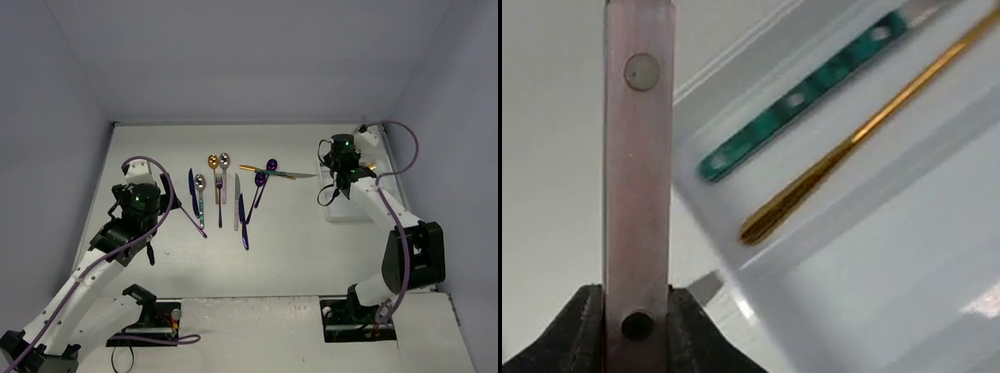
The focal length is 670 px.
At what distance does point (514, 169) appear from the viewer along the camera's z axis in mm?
361

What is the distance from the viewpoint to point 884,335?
289 millimetres

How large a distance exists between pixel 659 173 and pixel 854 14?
224mm

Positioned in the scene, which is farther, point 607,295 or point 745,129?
point 745,129

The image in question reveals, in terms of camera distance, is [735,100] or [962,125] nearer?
[962,125]

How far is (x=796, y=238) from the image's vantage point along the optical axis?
12.03 inches

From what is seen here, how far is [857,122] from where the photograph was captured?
30.7cm

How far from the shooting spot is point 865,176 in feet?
0.99

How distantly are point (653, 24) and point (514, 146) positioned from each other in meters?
0.28

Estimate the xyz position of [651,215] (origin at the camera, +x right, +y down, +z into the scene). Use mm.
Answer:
(-17, 5, 116)

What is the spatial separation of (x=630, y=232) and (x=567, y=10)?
0.958 ft

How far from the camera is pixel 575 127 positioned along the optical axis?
1.165 ft

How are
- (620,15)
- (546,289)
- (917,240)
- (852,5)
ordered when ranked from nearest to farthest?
(620,15) < (917,240) < (852,5) < (546,289)

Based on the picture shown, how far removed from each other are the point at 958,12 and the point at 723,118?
11.1 centimetres

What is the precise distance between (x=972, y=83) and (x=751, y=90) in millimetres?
95

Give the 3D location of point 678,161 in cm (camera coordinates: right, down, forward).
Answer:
(-3.6, -1.2, 32.6)

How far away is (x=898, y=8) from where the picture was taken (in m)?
0.31

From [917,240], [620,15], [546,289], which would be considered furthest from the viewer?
[546,289]

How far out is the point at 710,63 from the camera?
12.97 inches

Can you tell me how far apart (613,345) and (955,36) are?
237 mm

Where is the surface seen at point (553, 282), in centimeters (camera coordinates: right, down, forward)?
(-10.4, 5.1, 34.0)

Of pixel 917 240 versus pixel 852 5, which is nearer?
pixel 917 240

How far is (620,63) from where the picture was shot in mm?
112
